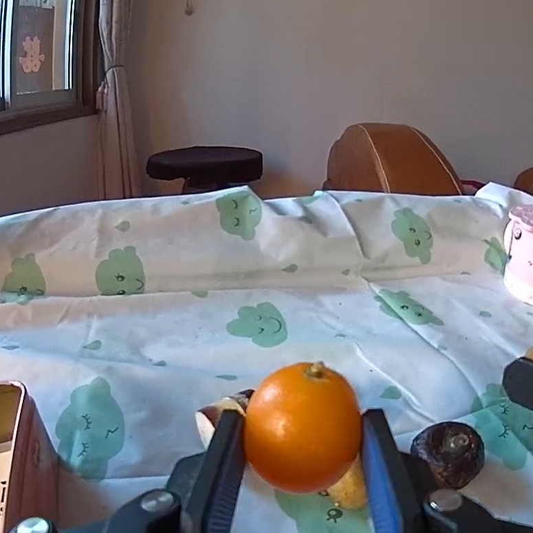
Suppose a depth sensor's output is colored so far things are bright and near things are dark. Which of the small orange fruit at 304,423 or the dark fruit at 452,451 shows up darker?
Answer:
The small orange fruit
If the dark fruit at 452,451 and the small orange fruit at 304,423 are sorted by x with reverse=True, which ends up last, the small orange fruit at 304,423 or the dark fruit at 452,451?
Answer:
The small orange fruit
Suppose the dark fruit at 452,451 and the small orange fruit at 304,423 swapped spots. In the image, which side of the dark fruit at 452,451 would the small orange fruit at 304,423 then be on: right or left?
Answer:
Right
